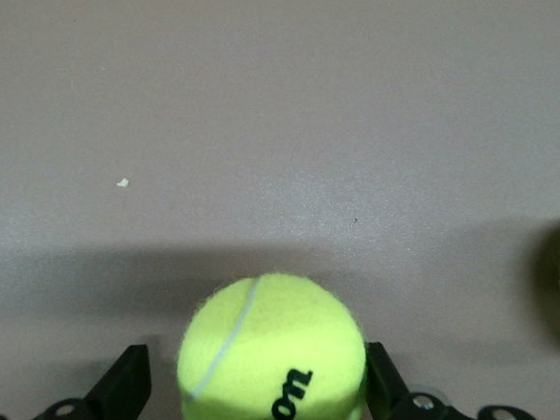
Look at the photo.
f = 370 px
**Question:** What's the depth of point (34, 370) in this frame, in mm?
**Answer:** 162 mm

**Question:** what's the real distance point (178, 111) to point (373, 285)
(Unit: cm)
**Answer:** 12.2 cm

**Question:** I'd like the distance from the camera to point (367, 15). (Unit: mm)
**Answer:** 185 mm

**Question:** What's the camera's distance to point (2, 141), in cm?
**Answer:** 17.4 cm

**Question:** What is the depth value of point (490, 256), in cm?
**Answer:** 17.2 cm

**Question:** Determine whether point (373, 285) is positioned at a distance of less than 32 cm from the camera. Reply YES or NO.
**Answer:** YES

